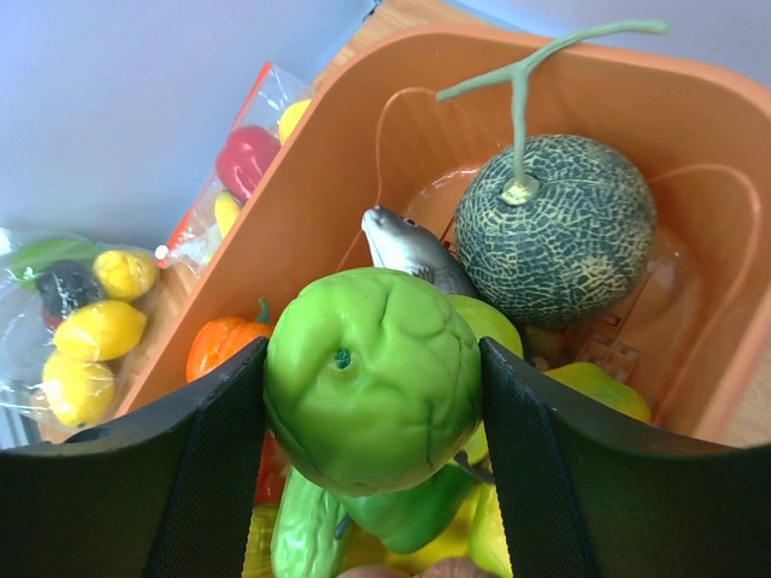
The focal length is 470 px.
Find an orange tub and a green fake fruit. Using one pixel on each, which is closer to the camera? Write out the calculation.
Orange tub: pixel (376, 141), depth ≈ 35.5 cm
Green fake fruit: pixel (374, 394), depth ≈ 11.2 cm
Compare the depths: 11.2 < 35.5
Closer to the camera: green fake fruit
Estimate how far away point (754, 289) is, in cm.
20.0
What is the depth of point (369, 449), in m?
0.111
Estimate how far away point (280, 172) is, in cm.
30.7
